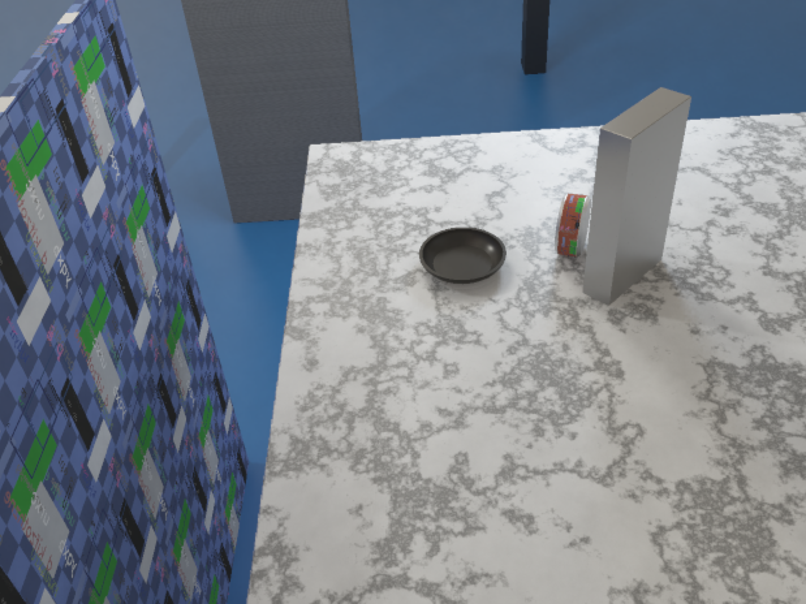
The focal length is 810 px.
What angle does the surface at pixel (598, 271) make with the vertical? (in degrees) 0°
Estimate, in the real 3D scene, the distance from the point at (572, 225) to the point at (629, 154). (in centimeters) 19 cm
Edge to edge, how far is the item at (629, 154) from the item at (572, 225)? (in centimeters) 3 cm
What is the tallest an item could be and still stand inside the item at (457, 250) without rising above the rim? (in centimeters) 2 cm
